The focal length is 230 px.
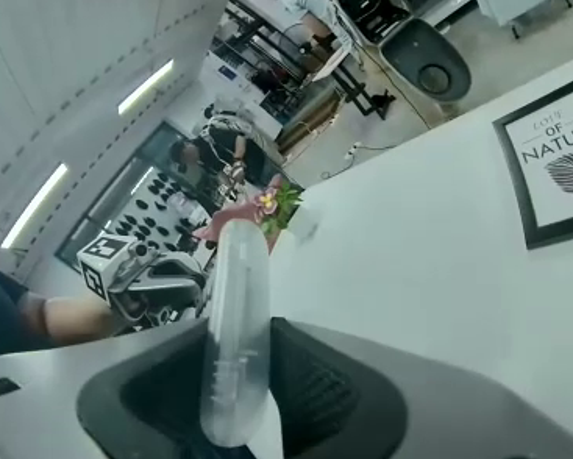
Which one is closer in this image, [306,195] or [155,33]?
[306,195]

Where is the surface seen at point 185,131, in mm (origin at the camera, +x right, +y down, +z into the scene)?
(-2123, -2061, 4384)

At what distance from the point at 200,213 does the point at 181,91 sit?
284.9 cm

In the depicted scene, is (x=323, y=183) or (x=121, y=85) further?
(x=121, y=85)

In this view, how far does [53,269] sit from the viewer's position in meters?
2.915

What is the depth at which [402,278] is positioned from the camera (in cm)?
32.3

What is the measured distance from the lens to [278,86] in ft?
16.429

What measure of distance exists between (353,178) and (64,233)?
4703mm

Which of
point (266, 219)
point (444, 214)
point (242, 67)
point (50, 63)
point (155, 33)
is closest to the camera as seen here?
point (444, 214)

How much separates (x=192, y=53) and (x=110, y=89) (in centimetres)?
243.5

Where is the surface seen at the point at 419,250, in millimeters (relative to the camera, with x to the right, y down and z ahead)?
(190, 32, 323)

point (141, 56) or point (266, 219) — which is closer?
point (266, 219)

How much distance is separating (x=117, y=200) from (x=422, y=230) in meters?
4.801

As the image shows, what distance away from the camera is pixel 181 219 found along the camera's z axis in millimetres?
4390

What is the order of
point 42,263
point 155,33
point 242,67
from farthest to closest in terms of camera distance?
1. point 242,67
2. point 42,263
3. point 155,33

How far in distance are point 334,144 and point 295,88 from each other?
3257 mm

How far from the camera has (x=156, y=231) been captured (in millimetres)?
4089

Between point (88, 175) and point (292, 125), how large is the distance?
407.6 centimetres

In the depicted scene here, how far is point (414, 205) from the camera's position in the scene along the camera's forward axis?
1.221 feet

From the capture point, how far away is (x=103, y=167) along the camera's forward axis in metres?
3.450

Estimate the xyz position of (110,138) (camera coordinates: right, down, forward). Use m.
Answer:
(-3.111, -1.591, 3.255)

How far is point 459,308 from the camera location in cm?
23.8

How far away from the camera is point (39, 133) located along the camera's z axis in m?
1.578
